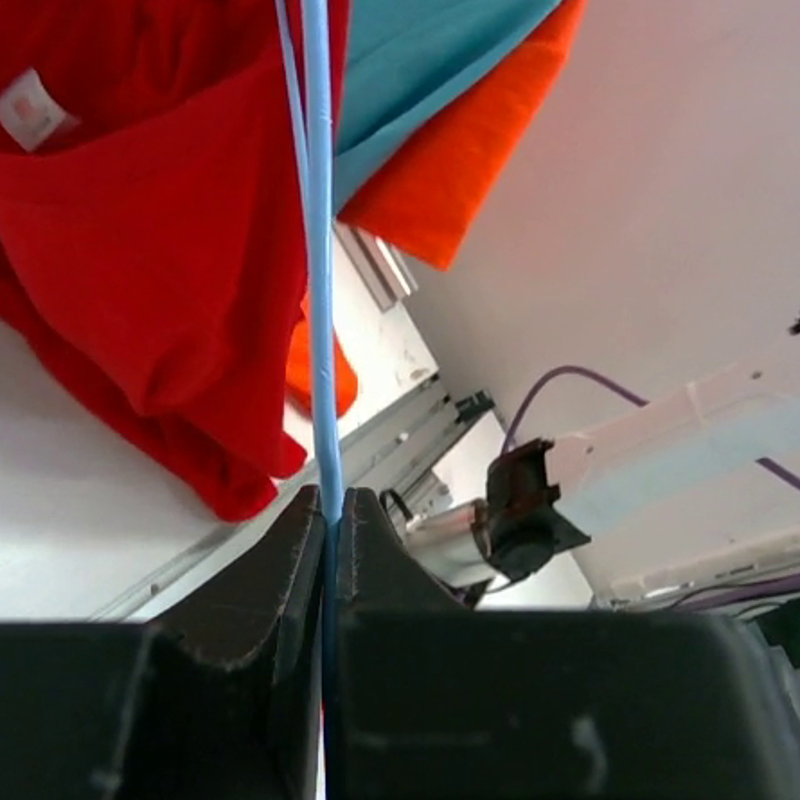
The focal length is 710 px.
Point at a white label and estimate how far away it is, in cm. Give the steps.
Position in the image: (24, 108)
Endpoints: (9, 132), (51, 97)
Apparent size = √((51 - 9)² + (132 - 97)²) = 55 px
Physical size ≈ 2.5 cm
Distance from the camera = focal length · physical size / apparent size = 710 · 2.5 / 55 = 32.3 cm
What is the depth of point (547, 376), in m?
0.81
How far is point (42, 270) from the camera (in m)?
0.33
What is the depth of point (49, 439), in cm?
40.8
